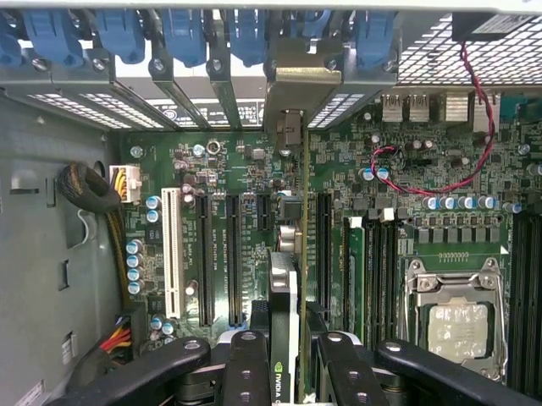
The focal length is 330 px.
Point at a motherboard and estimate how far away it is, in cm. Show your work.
Position in the image: (415, 268)
Endpoints: (128, 238), (514, 238)
Apparent size = 514 - 128 = 386 px
Actual size ~ 27.4 cm
Distance = focal length * actual size / apparent size = 330 * 27.4 / 386 = 23.4 cm
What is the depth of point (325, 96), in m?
0.137
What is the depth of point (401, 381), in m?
0.095
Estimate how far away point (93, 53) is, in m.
0.113
